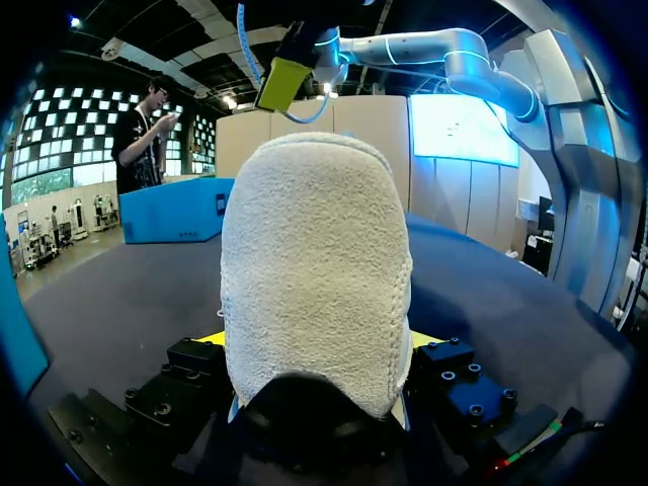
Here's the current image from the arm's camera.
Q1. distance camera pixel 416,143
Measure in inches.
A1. 68.9 inches.

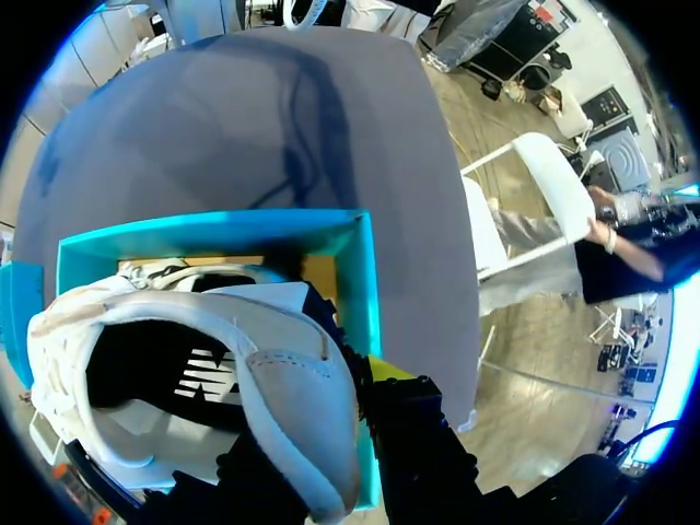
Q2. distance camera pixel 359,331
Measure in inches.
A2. 7.5 inches.

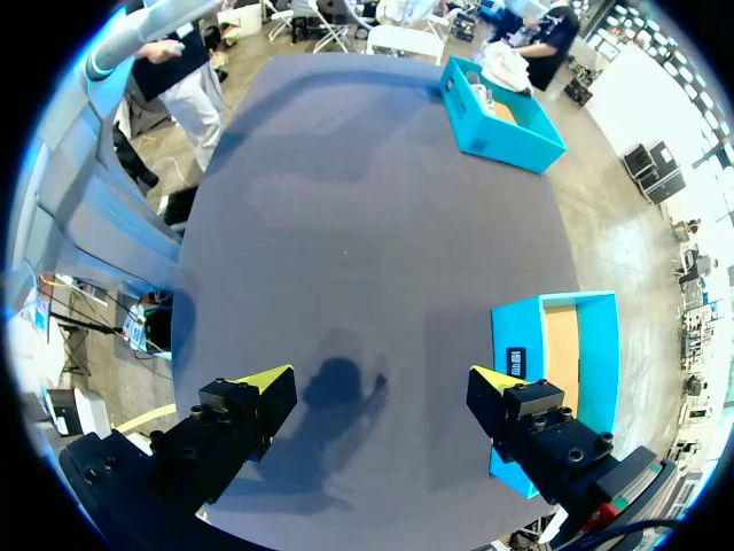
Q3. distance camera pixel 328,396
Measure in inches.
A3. 14.4 inches.

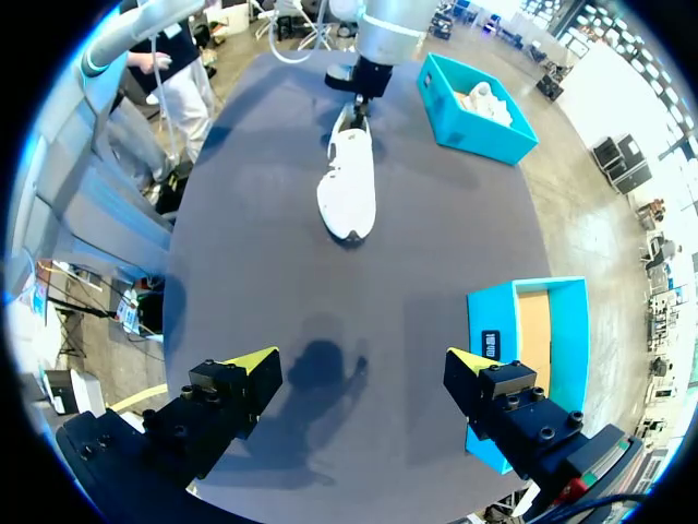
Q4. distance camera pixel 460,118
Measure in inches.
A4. 17.3 inches.

